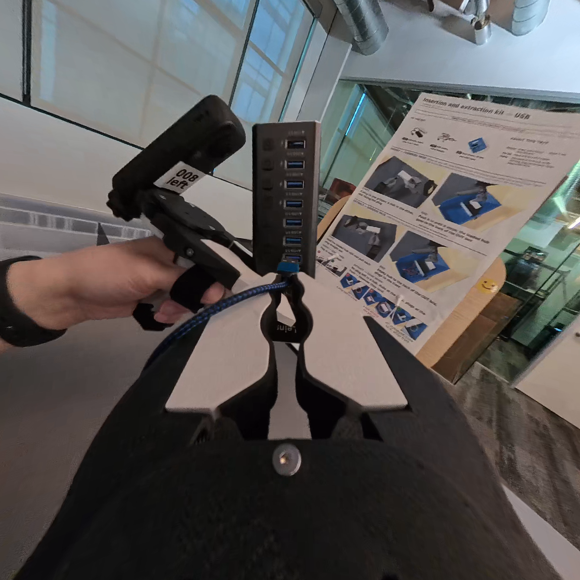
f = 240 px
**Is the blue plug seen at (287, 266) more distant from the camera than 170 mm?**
No.

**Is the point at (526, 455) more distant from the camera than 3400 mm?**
No.

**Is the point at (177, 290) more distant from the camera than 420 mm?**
No.

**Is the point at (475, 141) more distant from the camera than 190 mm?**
Yes.

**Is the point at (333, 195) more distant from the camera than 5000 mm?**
No.

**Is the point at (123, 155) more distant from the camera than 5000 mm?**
No.

